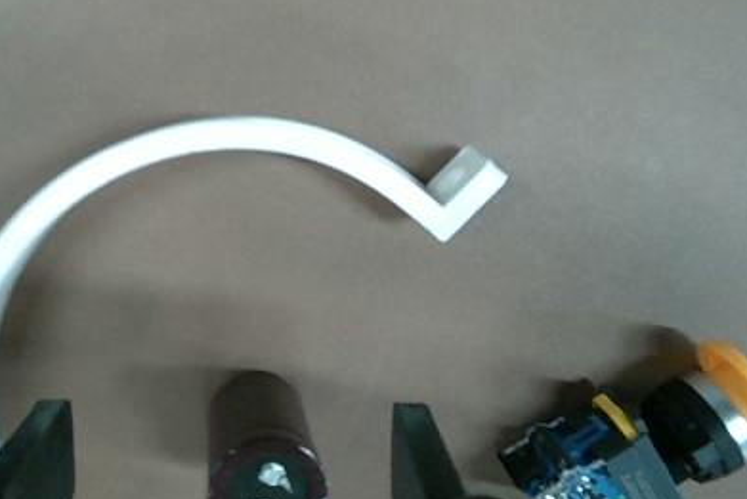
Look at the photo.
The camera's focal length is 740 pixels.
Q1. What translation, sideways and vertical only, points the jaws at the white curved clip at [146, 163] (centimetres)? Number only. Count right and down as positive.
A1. [-2.4, -6.4]

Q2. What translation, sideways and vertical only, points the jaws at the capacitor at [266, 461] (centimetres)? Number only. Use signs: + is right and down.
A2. [0.8, 0.5]

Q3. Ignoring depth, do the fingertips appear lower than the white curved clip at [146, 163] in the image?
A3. yes

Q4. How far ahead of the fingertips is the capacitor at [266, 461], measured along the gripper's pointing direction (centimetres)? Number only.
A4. 0.9

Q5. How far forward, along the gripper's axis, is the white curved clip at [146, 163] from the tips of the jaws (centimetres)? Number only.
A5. 3.4

